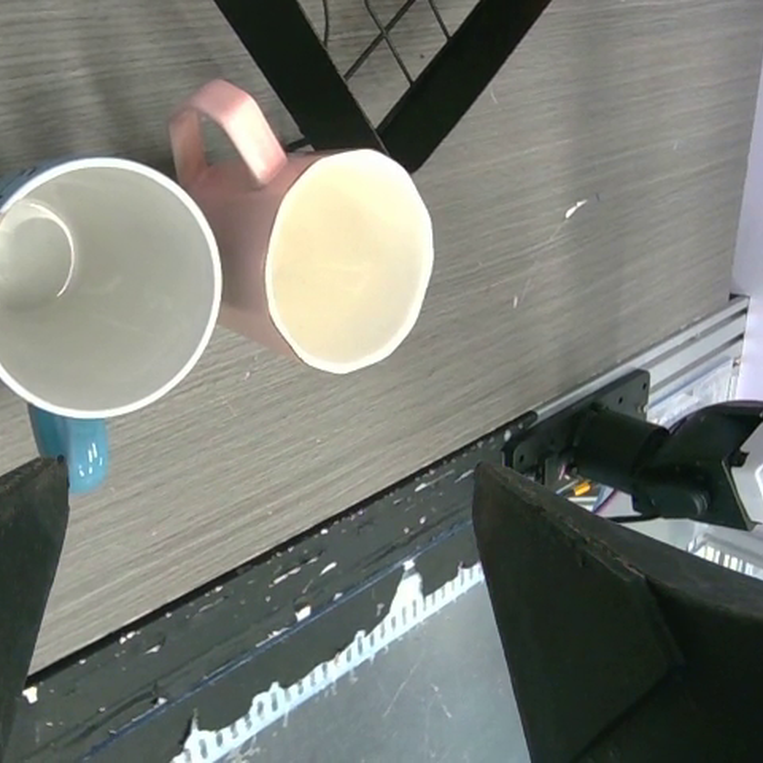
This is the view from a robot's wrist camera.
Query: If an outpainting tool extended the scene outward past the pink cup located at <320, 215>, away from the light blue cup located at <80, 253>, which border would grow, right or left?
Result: right
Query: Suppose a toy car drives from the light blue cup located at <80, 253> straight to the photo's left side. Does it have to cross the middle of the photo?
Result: no
